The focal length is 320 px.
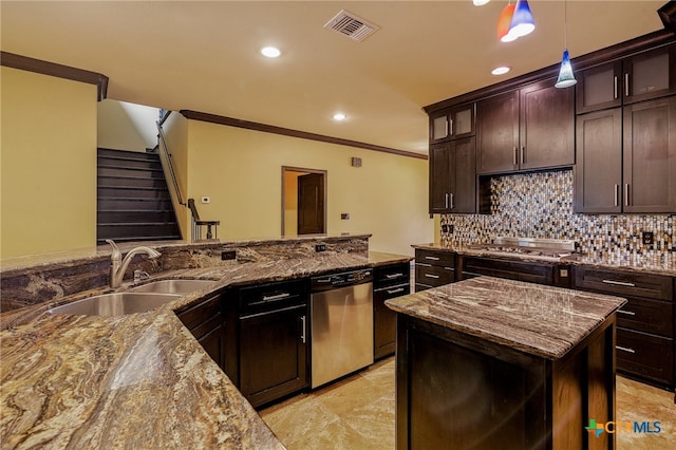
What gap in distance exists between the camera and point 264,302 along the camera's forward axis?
2219 millimetres

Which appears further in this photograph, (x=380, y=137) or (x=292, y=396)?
(x=380, y=137)

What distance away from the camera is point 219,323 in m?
2.00

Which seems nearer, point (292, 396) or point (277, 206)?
point (292, 396)

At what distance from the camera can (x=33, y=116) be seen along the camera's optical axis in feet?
10.1

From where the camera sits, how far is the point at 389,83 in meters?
3.54

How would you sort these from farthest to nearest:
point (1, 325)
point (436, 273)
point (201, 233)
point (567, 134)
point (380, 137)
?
1. point (380, 137)
2. point (201, 233)
3. point (436, 273)
4. point (567, 134)
5. point (1, 325)

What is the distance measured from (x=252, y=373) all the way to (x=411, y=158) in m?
6.34

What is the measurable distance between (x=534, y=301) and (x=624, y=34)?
2538 millimetres

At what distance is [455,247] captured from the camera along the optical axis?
3896mm

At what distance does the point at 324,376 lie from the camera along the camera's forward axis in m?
2.52

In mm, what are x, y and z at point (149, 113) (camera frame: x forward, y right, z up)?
(6980, -4091, 2418)

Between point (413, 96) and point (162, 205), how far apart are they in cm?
449

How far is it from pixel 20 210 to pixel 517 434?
4.18 metres

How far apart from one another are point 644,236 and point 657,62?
1466 millimetres

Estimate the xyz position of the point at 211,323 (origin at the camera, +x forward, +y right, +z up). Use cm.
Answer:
(192, -75, -59)

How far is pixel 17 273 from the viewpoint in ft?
4.80

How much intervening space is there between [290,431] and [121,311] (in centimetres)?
126

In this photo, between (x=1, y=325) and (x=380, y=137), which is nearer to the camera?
(x=1, y=325)

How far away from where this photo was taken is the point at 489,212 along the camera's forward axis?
4.05 meters

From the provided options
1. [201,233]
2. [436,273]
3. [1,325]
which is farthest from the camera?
[201,233]

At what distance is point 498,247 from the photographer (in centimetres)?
371

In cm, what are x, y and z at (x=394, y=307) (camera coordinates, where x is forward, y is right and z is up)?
(154, 27, -40)
